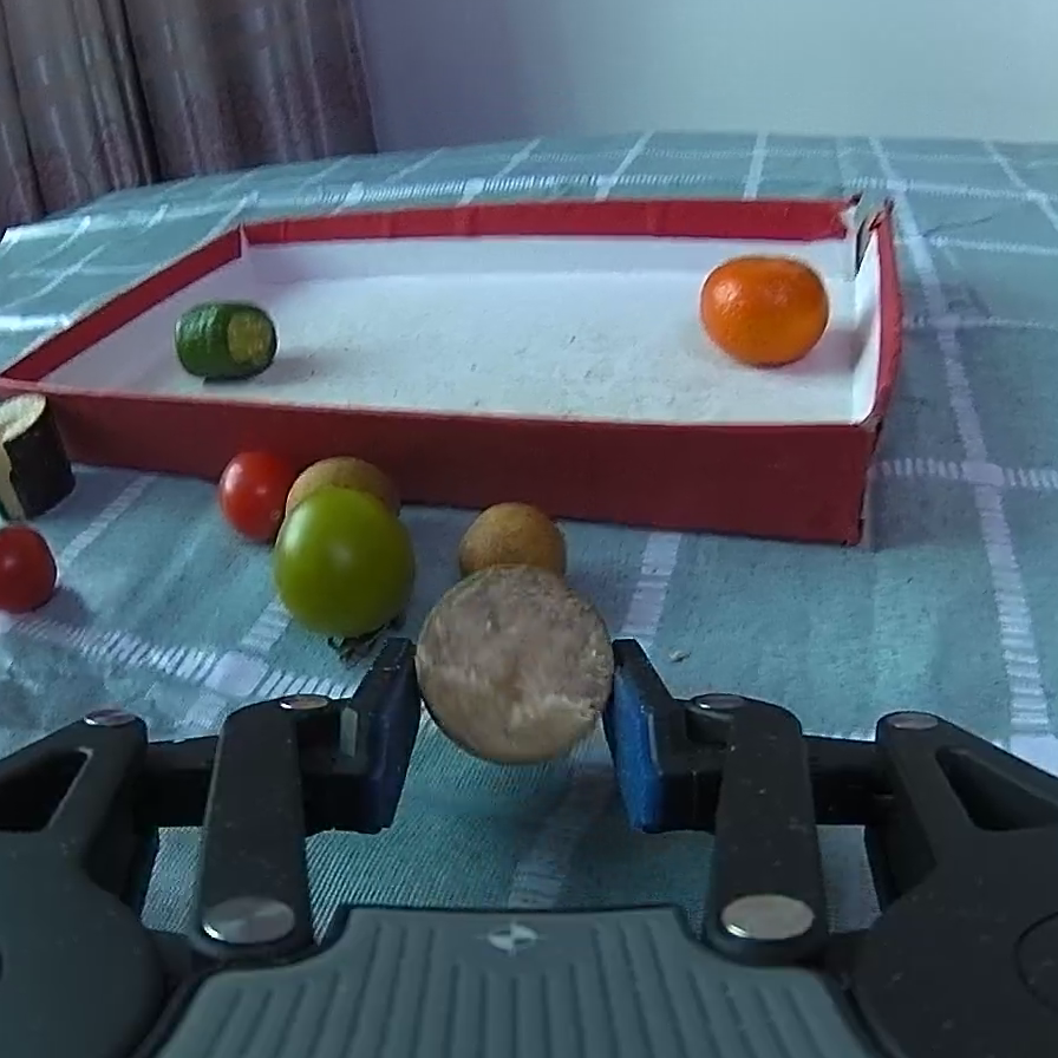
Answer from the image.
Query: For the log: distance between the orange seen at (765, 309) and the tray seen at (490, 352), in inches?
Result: The actual distance between the orange seen at (765, 309) and the tray seen at (490, 352) is close to 4.2 in.
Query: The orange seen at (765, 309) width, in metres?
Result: The width across the orange seen at (765, 309) works out to 0.045 m.
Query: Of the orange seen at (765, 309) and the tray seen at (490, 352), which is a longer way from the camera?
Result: Between the orange seen at (765, 309) and the tray seen at (490, 352), the greater distance from the camera belongs to the tray.
